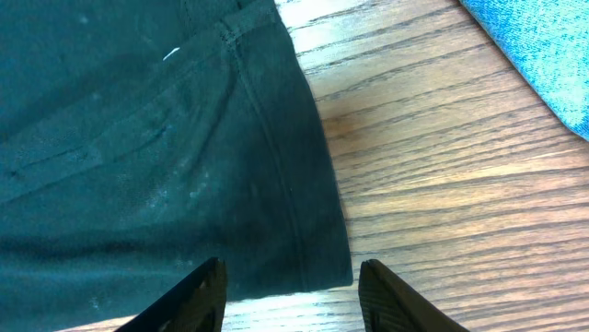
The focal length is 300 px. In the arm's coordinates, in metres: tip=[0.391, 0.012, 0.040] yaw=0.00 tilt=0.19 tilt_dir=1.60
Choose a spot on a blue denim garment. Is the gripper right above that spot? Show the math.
Blue denim garment: pixel (538, 28)
Spot straight below the gripper: (292, 215)
Error right in the picture ≈ 0.089 m
Error up in the picture ≈ 0.079 m
Picture right, in the arm's axes = (cos(yaw), sin(yaw)) = (cos(0.00), sin(0.00)) = (1.000, 0.000)
Picture up, in the arm's axes = (-sin(yaw), cos(yaw)) = (0.000, 1.000)
Move = error right · picture right + error up · picture up = 0.089 · (1.000, 0.000) + 0.079 · (0.000, 1.000) = (0.089, 0.079) m
New position = tip + move = (0.391, 0.012) + (0.089, 0.079) = (0.480, 0.091) m
Length of the move = √(0.089² + 0.079²) = 0.119 m
Lined up (within 0.02 m)? 0.119 ≥ 0.02, so no
